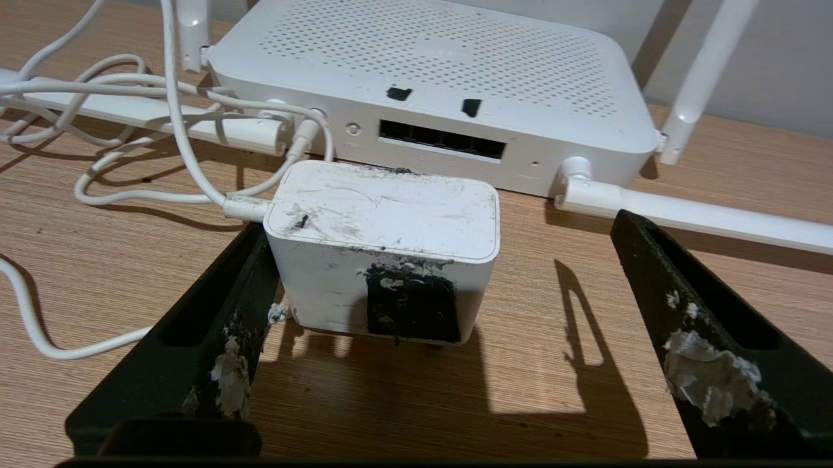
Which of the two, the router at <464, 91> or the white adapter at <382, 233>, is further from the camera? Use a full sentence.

In terms of distance to the camera, between the router at <464, 91> and the white adapter at <382, 233> the larger belongs to the router.

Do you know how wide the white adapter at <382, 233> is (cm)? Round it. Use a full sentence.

The white adapter at <382, 233> measures 5 cm across.

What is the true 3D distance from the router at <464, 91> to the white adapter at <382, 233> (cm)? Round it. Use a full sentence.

distance from the router at <464, 91> to the white adapter at <382, 233> is roughly 11 cm

